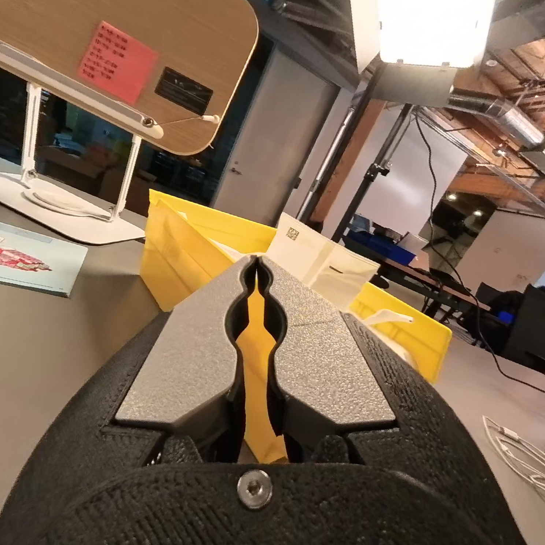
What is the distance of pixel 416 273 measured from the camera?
2.146m

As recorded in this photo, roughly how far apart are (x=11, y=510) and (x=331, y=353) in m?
0.073

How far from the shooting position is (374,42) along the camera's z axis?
2.226 ft

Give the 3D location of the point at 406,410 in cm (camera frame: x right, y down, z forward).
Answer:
(3.0, 3.1, 6.7)

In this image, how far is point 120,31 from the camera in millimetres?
392

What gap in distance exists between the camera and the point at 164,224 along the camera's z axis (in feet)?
0.977

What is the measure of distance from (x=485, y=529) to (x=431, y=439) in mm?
15

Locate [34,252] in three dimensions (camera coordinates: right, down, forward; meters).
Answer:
(-0.241, -0.019, 0.287)

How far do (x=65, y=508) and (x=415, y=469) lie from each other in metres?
0.064

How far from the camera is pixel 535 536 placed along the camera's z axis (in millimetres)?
240

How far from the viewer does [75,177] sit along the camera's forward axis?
2.634 metres

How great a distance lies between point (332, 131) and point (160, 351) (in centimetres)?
457.4

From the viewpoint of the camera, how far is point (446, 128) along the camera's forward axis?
4.626 m

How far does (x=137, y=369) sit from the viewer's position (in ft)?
0.244

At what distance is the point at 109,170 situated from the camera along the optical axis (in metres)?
2.595

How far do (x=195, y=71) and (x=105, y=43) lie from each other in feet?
0.386

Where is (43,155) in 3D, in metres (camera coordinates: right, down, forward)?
(-2.010, -1.012, 2.524)

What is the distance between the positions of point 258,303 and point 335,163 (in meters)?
2.978
